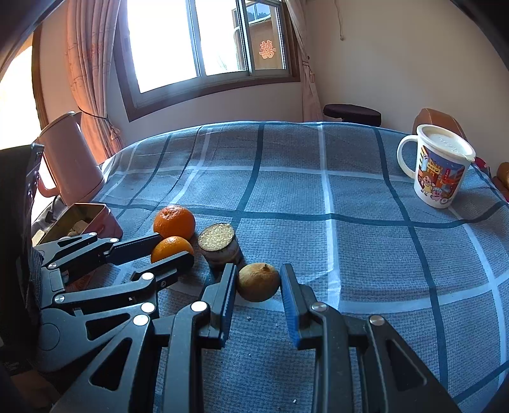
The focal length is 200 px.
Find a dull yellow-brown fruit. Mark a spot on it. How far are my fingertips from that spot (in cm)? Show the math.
Where the fingertips would meet: at (258, 272), depth ~ 12.9 cm
Dull yellow-brown fruit: at (258, 281), depth ~ 10.9 cm
Ahead = object depth - fingertip depth = 10.9 - 12.9 = -2.0 cm
Right of the fingertips ~ 0.0 cm
Down from the fingertips ~ 0.0 cm
Distance = sqrt(ahead**2 + right**2 + down**2) = sqrt((-2.0)**2 + 0.0**2 + 0.0**2) = 2.0 cm
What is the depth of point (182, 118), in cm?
113.9
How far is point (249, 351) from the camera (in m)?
0.113
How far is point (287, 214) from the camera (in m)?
0.218
